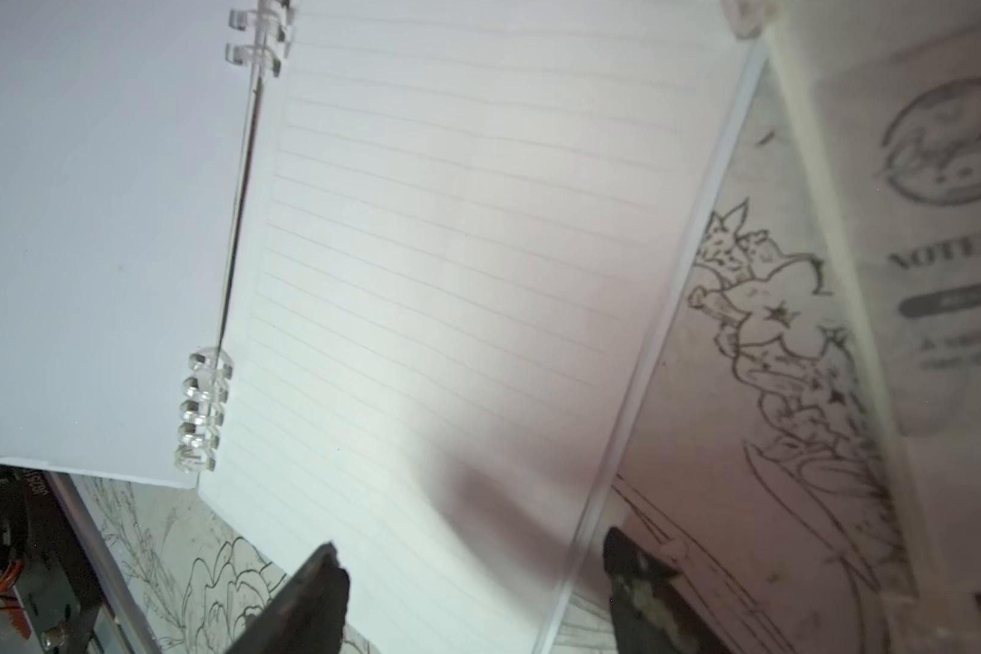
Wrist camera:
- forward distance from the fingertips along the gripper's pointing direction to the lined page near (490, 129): 0.058 meters.
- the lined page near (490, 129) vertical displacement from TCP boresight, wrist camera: Up 0.086 meters.
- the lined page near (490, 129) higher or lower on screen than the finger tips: Higher.
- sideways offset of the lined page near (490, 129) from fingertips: Right 0.003 meters.
